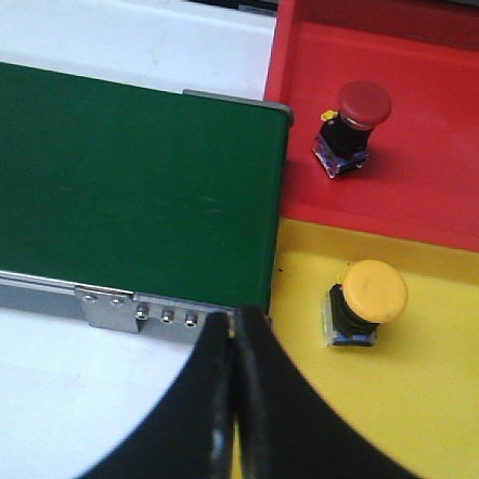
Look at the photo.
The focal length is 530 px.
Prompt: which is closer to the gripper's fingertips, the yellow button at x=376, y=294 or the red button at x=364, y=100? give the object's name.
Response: The yellow button

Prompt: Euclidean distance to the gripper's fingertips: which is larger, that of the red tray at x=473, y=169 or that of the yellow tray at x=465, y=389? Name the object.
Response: The red tray

